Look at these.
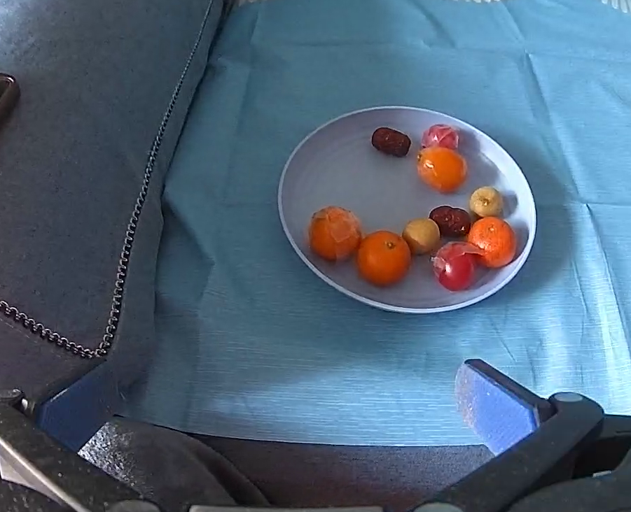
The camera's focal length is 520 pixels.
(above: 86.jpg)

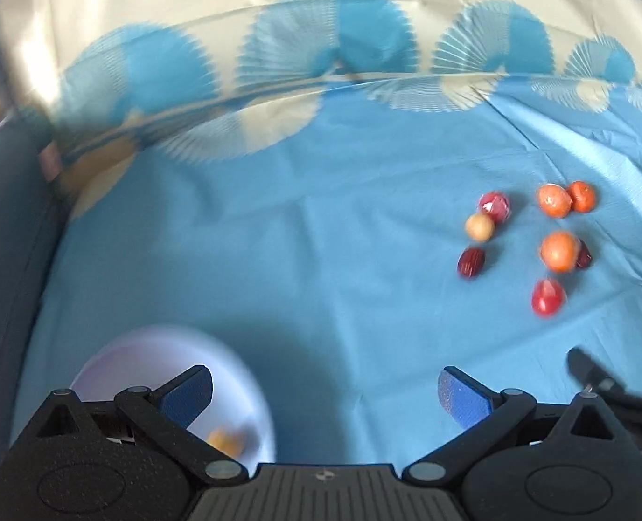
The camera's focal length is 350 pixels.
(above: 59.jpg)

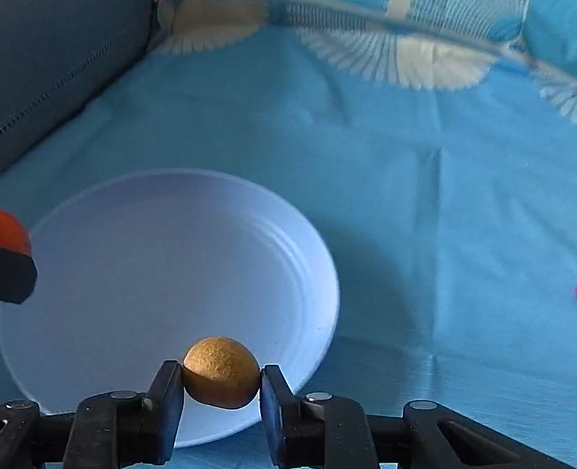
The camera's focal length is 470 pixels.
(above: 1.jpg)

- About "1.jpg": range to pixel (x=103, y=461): 66 mm.
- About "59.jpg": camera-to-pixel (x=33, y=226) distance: 351 mm.
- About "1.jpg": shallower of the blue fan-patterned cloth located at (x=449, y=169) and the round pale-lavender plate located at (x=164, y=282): The round pale-lavender plate.
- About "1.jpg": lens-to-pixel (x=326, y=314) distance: 254 mm.
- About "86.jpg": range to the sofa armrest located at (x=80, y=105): 310 mm.
